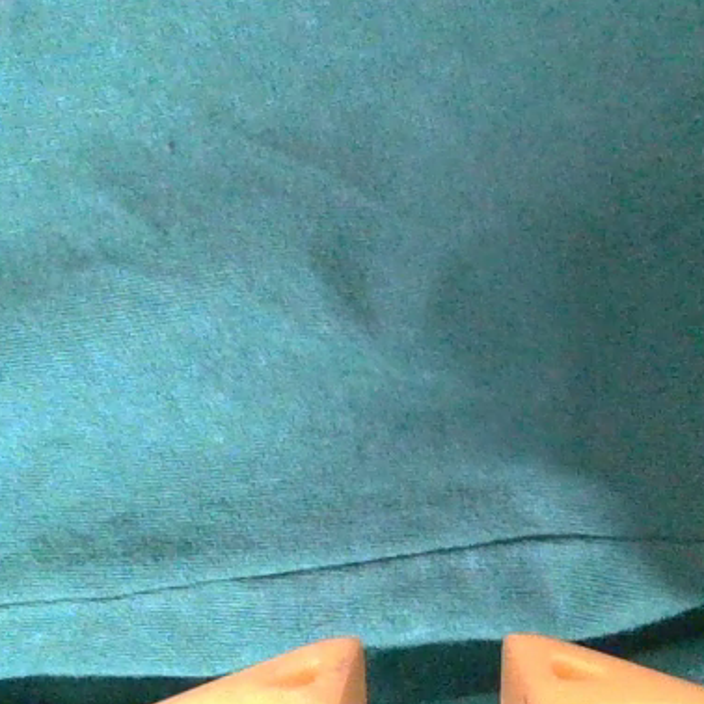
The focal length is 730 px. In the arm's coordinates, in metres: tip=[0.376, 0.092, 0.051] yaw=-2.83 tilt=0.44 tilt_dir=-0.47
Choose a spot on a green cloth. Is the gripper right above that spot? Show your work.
Green cloth: at (429, 300)
Where the gripper would land: (500, 564)
Offset right in the image ~ -0.012 m
Offset up in the image ~ 0.047 m
Image right, in the arm's axes = (cos(yaw), sin(yaw)) = (cos(-2.83), sin(-2.83)) = (-0.952, -0.307)
Image up, in the arm's axes = (-sin(yaw), cos(yaw)) = (0.307, -0.952)
Move = offset right * image right + offset up * image up = -0.012 * (-0.952, -0.307) + 0.047 * (0.307, -0.952) = (0.026, -0.041) m
New position = tip + move = (0.376, 0.092) + (0.026, -0.041) = (0.402, 0.051) m
Distance to move = sqrt(0.026**2 + (-0.041)**2) = 0.049 m
Lined up (within 0.02 m)? 0.049 >= 0.02, so no
